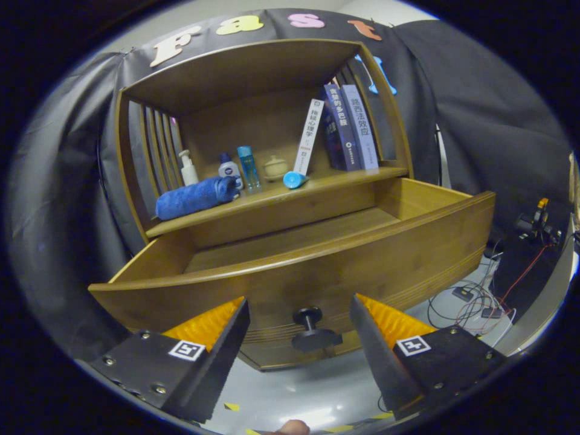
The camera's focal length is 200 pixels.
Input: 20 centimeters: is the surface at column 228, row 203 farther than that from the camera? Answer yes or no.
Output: yes
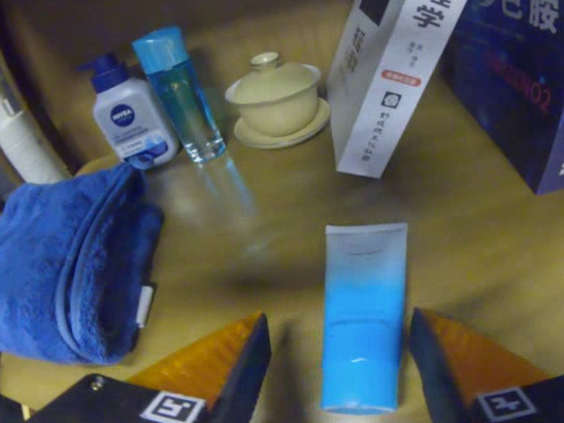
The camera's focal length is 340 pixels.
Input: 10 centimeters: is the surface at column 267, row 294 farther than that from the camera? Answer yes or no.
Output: yes
